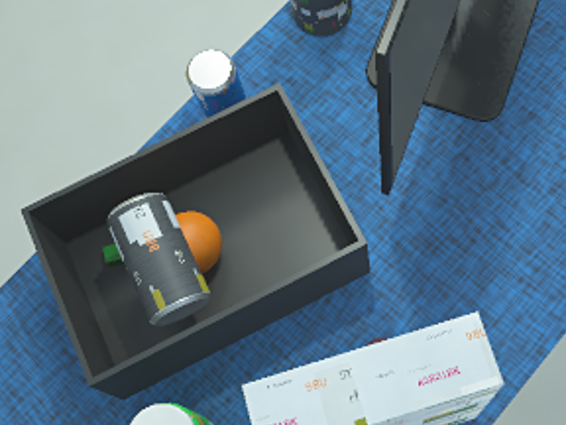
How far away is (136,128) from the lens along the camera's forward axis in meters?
2.090

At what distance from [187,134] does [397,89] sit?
0.288 meters

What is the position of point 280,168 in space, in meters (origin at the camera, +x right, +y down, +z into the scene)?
(-0.003, -0.052, 1.075)

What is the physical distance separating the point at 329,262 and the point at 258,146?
0.742ft

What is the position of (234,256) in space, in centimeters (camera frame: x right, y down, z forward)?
(-5.4, 4.9, 104.9)

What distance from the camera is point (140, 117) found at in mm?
2098

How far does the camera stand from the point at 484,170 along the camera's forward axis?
104.9 cm

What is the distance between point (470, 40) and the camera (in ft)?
3.571

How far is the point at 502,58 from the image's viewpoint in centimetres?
107.7

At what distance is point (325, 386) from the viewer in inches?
28.35

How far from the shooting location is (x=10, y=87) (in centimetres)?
215.9

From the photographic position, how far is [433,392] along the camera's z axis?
0.709m

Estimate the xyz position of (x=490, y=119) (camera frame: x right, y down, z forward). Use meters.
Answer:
(0.241, -0.108, 1.058)

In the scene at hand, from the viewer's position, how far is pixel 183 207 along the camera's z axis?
3.523 ft
